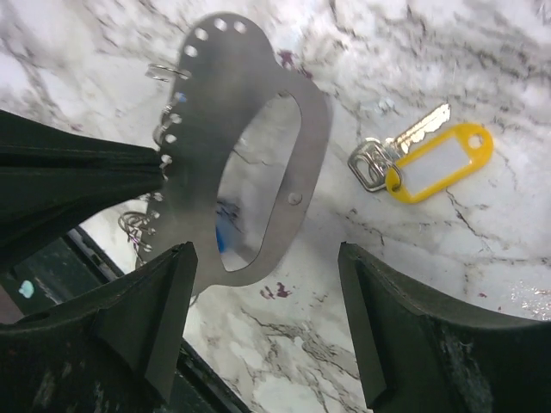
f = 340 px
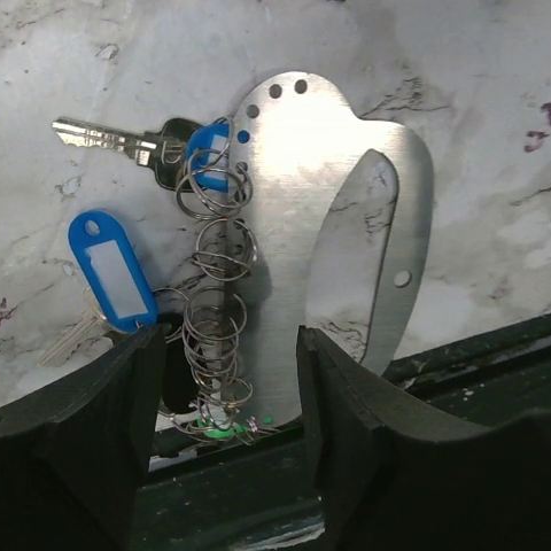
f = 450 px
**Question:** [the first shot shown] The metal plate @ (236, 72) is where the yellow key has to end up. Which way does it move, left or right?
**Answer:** left

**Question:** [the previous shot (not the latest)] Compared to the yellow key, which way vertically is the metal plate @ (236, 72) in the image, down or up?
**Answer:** up

